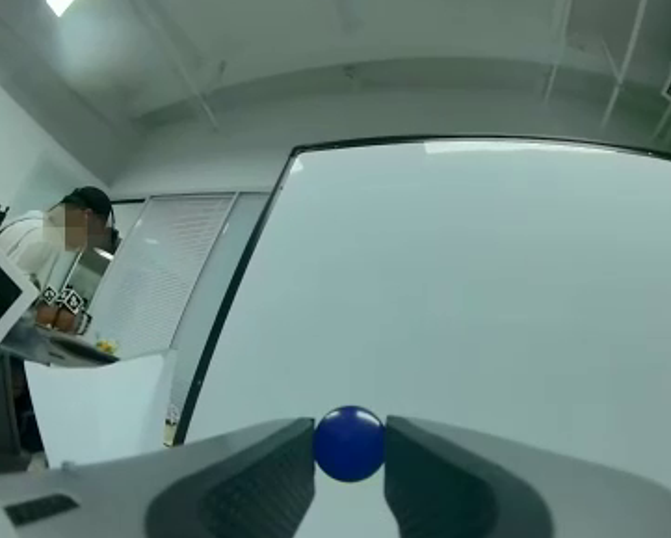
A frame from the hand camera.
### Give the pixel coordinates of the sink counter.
no sink counter in view

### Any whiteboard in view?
yes

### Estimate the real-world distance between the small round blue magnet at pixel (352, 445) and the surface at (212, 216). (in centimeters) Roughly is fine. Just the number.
211

